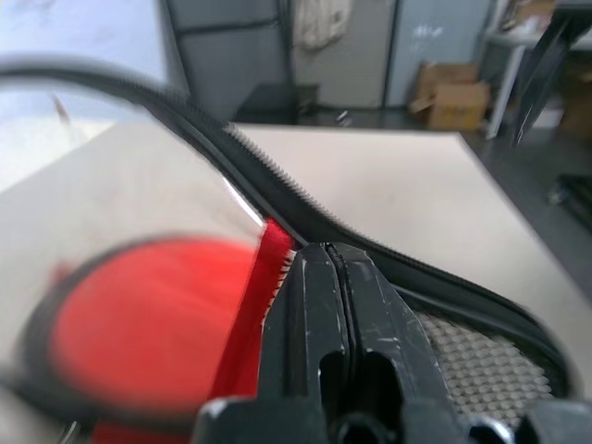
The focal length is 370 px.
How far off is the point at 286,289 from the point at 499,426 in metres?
0.041

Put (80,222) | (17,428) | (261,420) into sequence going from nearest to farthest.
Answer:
1. (261,420)
2. (17,428)
3. (80,222)

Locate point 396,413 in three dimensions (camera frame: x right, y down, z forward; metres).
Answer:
(0.017, 0.032, 0.062)

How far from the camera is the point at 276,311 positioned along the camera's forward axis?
0.223 feet

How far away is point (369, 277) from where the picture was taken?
0.074 meters

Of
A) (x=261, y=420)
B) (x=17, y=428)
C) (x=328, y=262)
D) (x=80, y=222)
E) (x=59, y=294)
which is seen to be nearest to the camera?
(x=261, y=420)

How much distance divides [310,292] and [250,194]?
0.140 feet

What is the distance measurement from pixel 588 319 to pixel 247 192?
29.5cm

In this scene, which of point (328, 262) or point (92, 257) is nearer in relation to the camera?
point (328, 262)

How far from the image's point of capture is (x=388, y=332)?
0.207 ft

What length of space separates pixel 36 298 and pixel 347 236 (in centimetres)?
26.8

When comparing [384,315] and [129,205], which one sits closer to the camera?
[384,315]

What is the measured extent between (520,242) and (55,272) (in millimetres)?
416

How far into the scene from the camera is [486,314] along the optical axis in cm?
10.6

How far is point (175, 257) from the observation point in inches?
11.52

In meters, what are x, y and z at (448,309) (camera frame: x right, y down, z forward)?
(0.044, 0.025, 0.105)

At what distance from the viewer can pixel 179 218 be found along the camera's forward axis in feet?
1.191

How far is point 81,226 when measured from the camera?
0.351 m

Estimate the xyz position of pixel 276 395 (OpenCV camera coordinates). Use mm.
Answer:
(-3, 29, 62)

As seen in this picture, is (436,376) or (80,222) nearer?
(436,376)

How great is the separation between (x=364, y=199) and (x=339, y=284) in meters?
0.352

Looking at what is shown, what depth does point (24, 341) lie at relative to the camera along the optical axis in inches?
9.01

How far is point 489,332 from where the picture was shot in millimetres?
109
